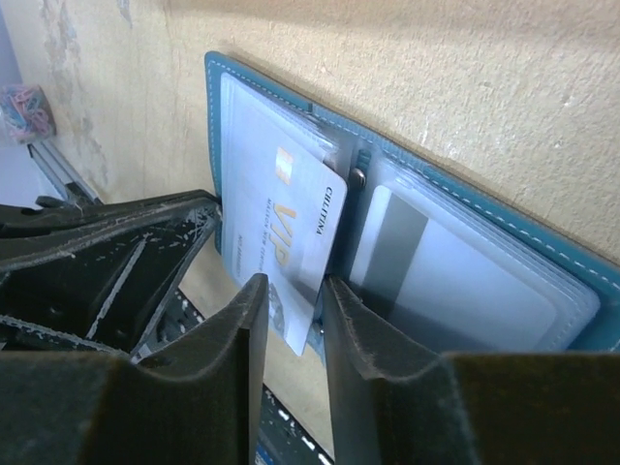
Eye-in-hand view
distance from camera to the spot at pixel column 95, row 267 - 0.17 m
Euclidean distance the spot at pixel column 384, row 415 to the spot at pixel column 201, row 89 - 0.17 m
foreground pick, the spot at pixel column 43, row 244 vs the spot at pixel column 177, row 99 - the spot at pixel column 43, row 244
